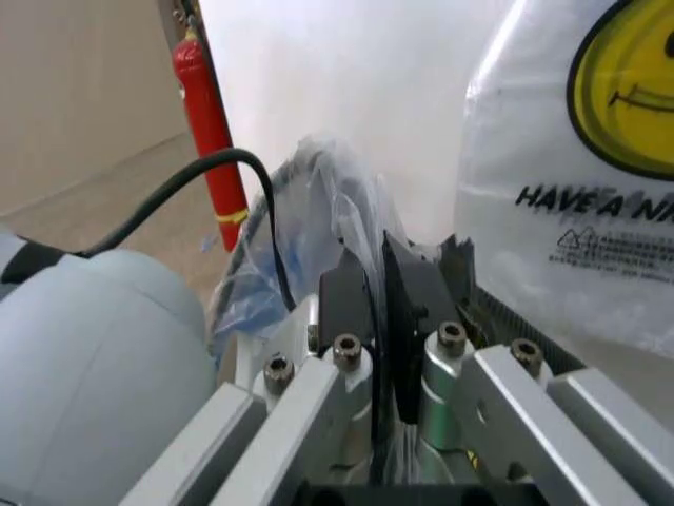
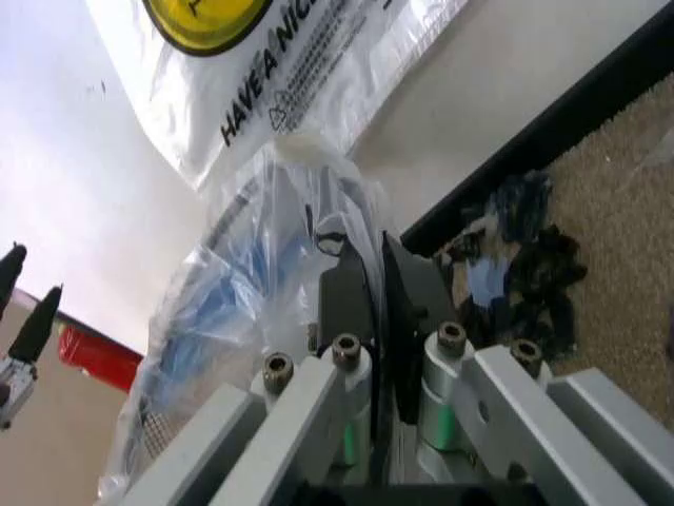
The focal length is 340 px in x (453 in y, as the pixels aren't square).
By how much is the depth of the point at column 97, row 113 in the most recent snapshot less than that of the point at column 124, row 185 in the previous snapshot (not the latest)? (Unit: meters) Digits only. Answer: 1.16
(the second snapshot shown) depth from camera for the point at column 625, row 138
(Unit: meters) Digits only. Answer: 0.34
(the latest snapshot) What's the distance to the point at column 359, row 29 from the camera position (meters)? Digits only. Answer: 0.30
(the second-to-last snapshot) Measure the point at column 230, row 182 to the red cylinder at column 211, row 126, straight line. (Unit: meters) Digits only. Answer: 0.11
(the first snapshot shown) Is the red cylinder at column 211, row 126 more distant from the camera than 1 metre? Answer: No
